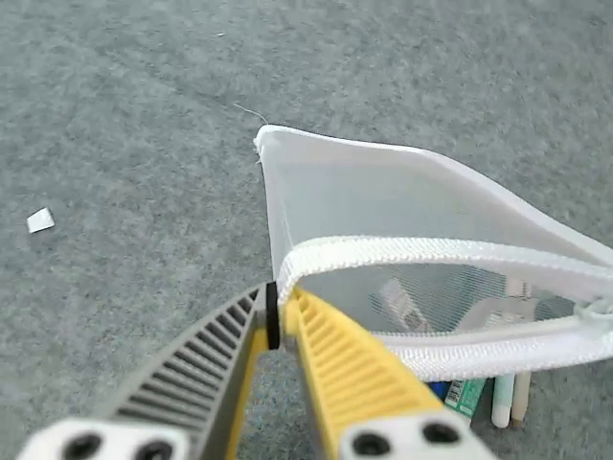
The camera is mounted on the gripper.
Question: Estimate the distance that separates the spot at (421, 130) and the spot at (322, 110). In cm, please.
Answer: 7.7 centimetres

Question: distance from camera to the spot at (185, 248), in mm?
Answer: 285 millimetres

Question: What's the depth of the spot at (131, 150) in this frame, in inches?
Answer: 11.5 inches

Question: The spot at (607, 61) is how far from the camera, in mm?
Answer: 363 millimetres

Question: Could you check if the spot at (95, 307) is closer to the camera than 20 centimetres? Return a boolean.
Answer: false

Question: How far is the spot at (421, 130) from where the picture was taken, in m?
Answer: 0.326 metres

